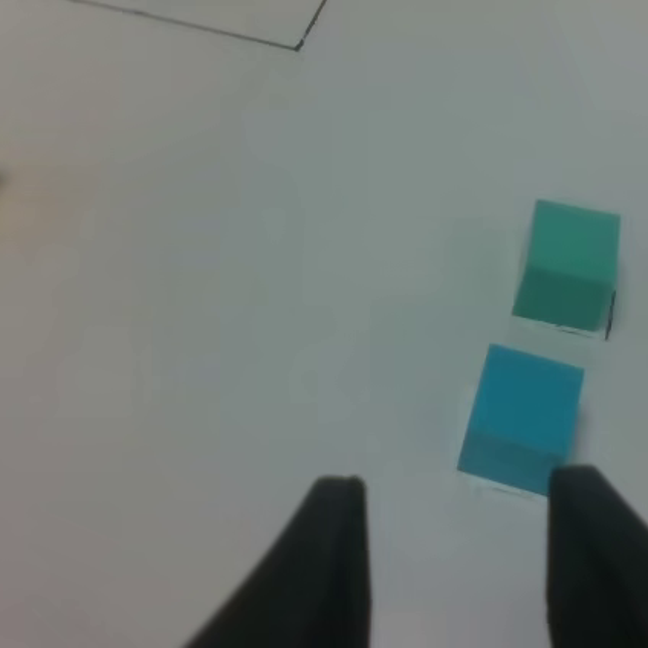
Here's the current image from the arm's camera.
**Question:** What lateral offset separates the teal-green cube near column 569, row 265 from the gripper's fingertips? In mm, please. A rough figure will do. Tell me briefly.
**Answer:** 65 mm right, approximately.

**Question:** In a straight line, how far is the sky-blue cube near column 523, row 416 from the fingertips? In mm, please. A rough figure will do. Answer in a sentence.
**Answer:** The gap is 239 mm.

